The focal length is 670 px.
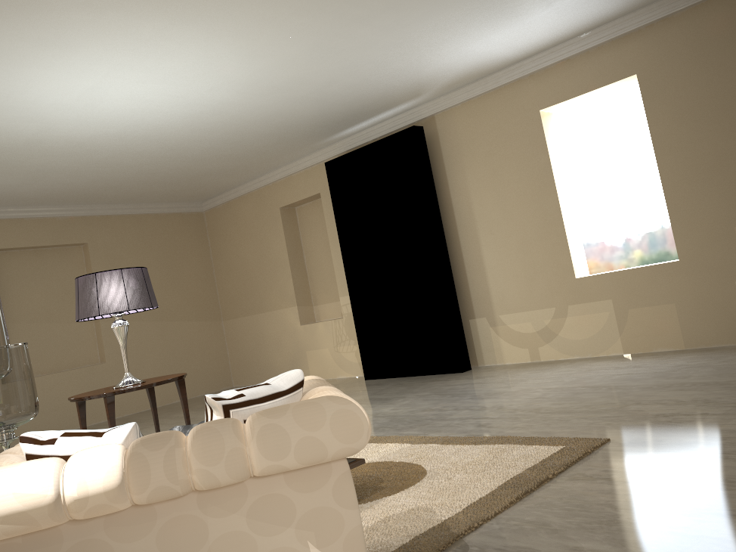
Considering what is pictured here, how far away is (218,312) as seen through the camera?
845 centimetres

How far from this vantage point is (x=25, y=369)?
7.73 feet

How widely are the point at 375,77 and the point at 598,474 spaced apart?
348 cm

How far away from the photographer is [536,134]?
521 centimetres

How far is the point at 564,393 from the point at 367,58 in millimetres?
2532

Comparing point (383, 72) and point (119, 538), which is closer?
point (119, 538)

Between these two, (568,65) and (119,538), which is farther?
(568,65)

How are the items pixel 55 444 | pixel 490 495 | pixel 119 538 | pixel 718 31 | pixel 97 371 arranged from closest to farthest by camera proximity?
pixel 119 538 → pixel 55 444 → pixel 490 495 → pixel 718 31 → pixel 97 371

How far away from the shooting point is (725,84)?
425 centimetres

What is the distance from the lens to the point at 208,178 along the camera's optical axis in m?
7.27

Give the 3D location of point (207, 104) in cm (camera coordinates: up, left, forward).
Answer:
(126, 118, 487)

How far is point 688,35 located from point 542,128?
1207 mm

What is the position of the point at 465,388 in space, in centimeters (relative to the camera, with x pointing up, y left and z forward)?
(-79, -69, 478)

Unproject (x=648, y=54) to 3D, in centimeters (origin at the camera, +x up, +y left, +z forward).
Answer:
(154, -195, 456)

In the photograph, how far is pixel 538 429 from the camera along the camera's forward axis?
3156 millimetres

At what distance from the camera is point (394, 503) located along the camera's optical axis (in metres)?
2.41

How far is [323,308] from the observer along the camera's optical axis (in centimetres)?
750

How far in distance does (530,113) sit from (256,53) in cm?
228

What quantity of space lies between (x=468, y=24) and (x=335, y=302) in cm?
378

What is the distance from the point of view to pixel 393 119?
6.15 meters

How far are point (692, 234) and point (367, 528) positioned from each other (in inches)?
132

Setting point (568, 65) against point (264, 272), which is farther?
point (264, 272)

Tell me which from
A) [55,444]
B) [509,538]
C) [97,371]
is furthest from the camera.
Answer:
[97,371]
